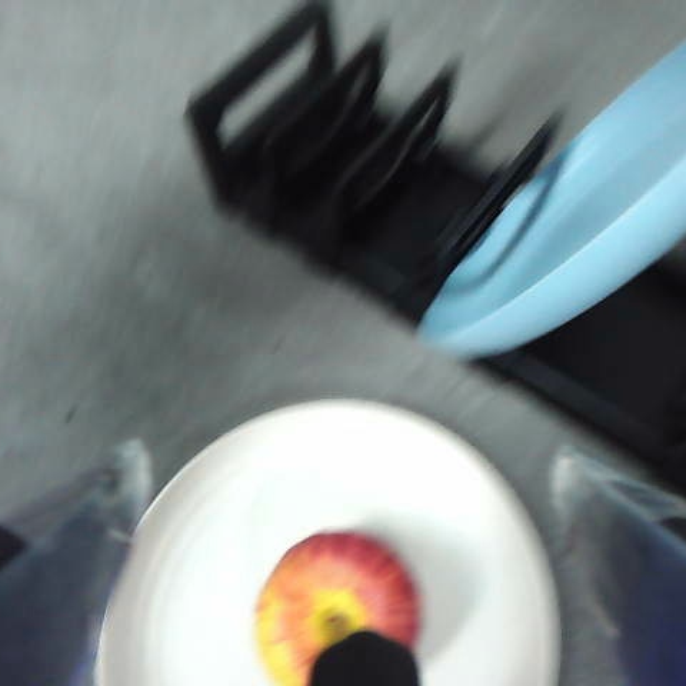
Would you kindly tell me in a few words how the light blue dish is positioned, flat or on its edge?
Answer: On its edge, in the rack
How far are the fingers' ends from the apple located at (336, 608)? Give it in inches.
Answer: 5.4
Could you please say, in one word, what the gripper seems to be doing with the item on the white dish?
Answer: Handling
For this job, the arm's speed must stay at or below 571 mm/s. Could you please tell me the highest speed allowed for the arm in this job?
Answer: The highest speed allowed for the arm is 571 mm/s.
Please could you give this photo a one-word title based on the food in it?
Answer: Apple
